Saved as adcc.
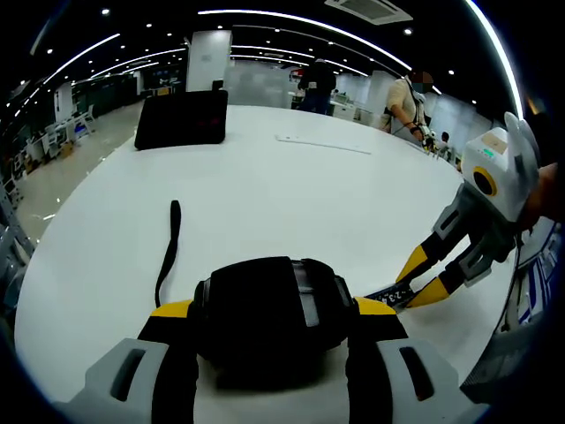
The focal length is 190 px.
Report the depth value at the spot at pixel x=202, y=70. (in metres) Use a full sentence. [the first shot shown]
The spot at pixel x=202, y=70 lies at roughly 2.923 m from the camera.
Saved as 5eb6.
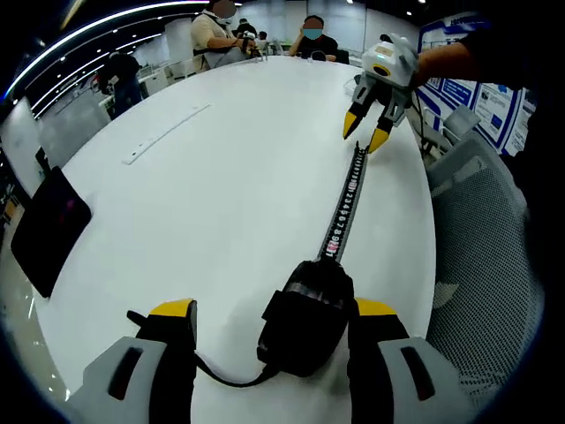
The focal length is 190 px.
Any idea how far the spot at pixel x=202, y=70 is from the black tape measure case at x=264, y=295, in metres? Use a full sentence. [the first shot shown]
From the spot at pixel x=202, y=70 to the black tape measure case at x=264, y=295 it is 4.634 m.
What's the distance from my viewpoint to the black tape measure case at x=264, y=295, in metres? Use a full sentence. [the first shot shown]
The black tape measure case at x=264, y=295 lies at roughly 0.070 m from the camera.
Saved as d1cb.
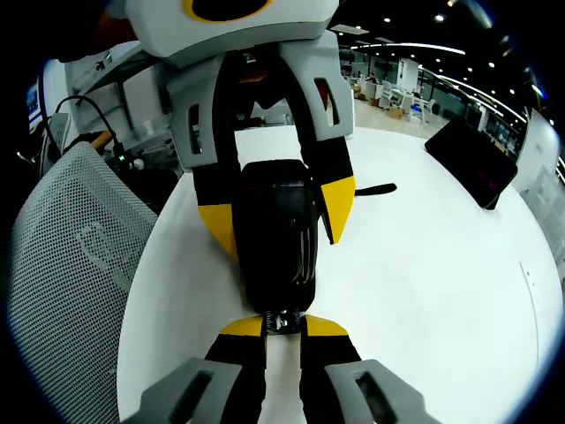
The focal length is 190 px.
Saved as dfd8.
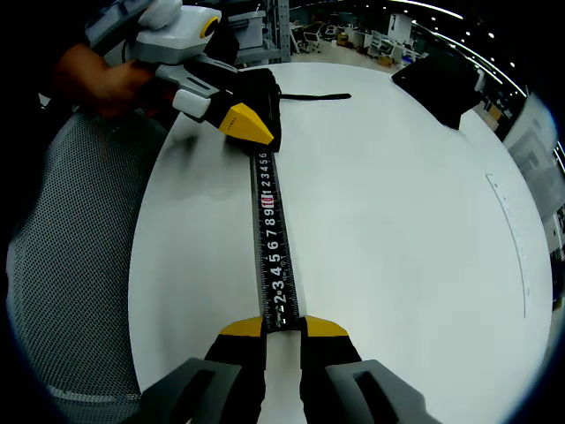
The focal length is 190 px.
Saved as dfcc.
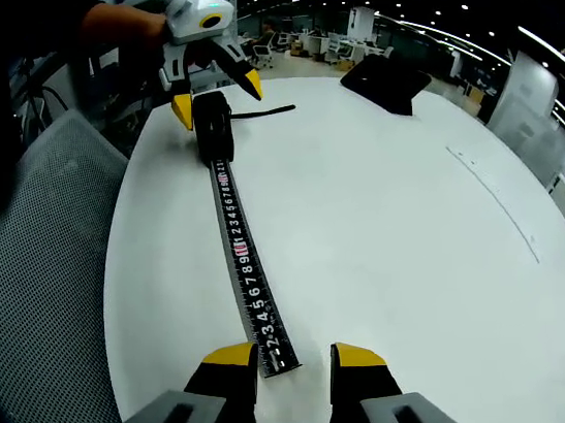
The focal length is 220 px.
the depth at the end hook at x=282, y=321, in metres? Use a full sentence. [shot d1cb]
Looking through the camera, the end hook at x=282, y=321 is about 0.117 m away.
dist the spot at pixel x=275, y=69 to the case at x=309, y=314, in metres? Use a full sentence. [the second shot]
The actual distance between the spot at pixel x=275, y=69 and the case at x=309, y=314 is close to 1.136 m.
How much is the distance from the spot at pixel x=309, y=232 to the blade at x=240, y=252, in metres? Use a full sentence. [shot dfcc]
Measured point to point, the spot at pixel x=309, y=232 and the blade at x=240, y=252 are 0.063 m apart.
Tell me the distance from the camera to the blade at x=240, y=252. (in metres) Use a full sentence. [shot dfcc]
The blade at x=240, y=252 lies at roughly 0.179 m from the camera.
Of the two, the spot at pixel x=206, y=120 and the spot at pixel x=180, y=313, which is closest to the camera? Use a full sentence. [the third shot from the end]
Looking at the spot at pixel x=206, y=120 and the spot at pixel x=180, y=313, the camera sits closer to the spot at pixel x=206, y=120.
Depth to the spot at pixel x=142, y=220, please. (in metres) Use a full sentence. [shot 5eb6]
In camera coordinates, the spot at pixel x=142, y=220 has a depth of 0.221 m.
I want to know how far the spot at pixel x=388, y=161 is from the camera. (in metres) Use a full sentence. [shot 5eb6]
The spot at pixel x=388, y=161 lies at roughly 0.307 m from the camera.
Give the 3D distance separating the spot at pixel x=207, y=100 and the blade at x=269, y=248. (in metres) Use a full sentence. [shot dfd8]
The distance from the spot at pixel x=207, y=100 to the blade at x=269, y=248 is 0.137 m.
